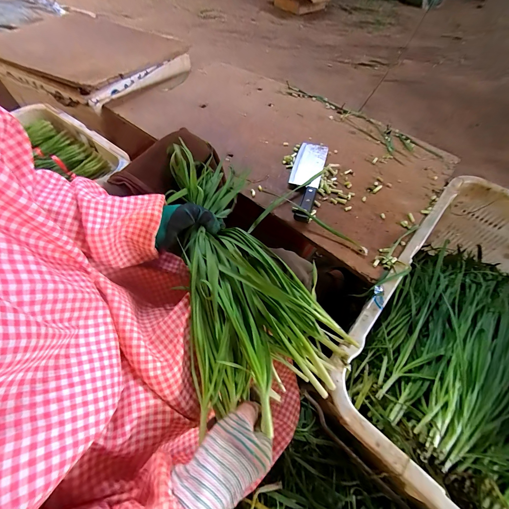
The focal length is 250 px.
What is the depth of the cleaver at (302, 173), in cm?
58.4
